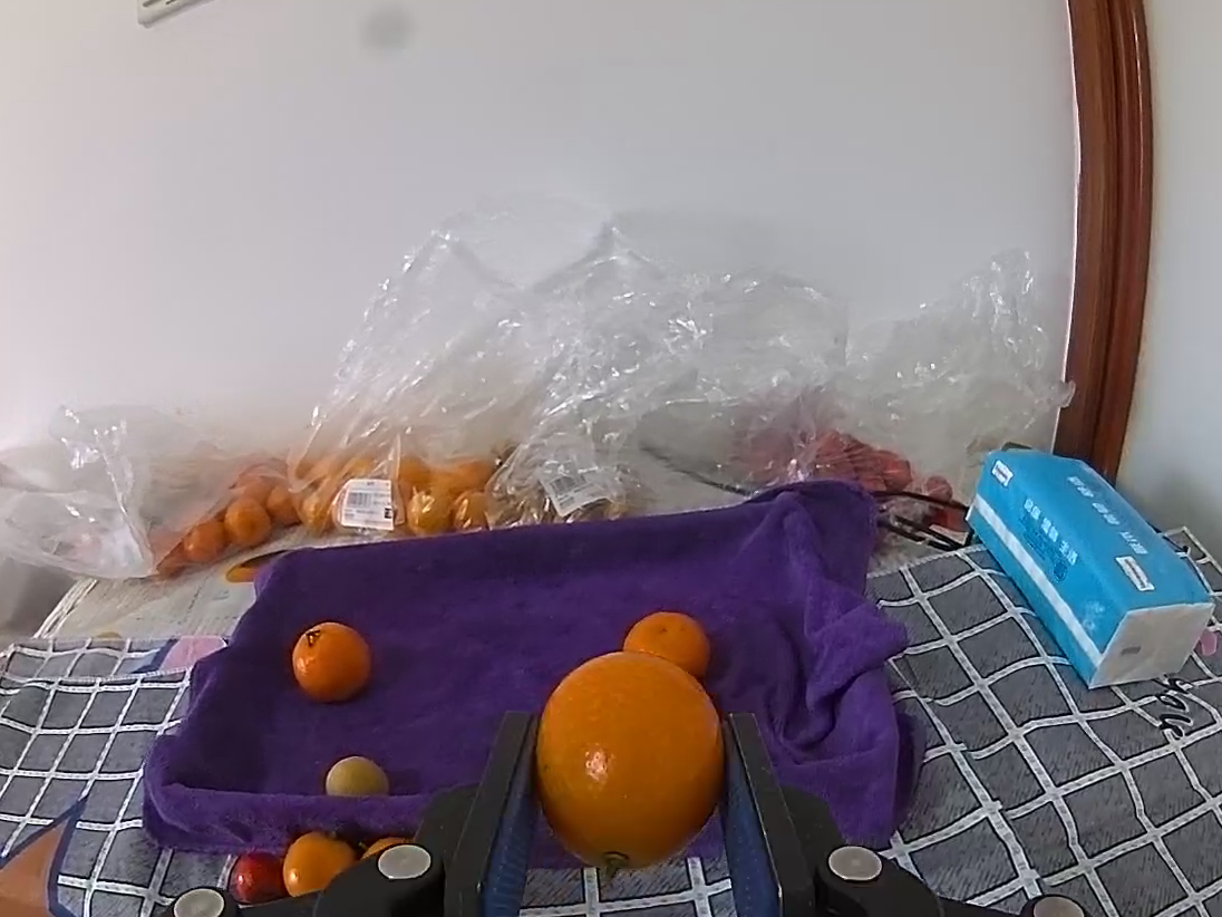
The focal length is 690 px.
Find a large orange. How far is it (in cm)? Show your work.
Position in the image: (631, 733)
Opposite edges: (536, 760), (721, 760)
Size in pixels = 721 - 536 = 185 px
Real size ≈ 2.8 cm
Distance from the camera = focal length * real size / size in pixels = 690 * 2.8 / 185 = 10.4 cm
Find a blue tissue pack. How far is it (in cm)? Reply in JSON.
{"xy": [1108, 587], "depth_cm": 28.2}
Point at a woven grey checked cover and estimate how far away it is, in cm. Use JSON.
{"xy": [1146, 783], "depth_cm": 23.8}
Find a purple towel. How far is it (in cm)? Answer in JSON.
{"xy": [471, 623], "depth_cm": 39.3}
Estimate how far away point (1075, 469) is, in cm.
36.5
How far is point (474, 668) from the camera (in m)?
0.36
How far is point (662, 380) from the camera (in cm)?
42.3
